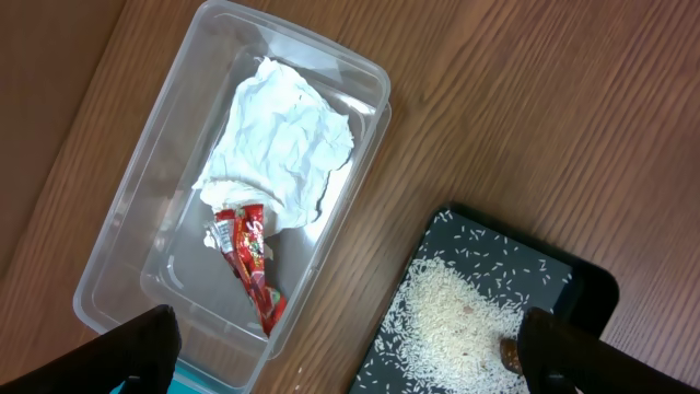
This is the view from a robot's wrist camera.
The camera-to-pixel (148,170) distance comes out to 34 centimetres.
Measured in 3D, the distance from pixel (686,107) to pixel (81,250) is 70 centimetres.
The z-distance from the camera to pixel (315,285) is 40 centimetres.
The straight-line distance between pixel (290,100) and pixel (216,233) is 16 centimetres.
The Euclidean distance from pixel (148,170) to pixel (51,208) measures 22 centimetres.
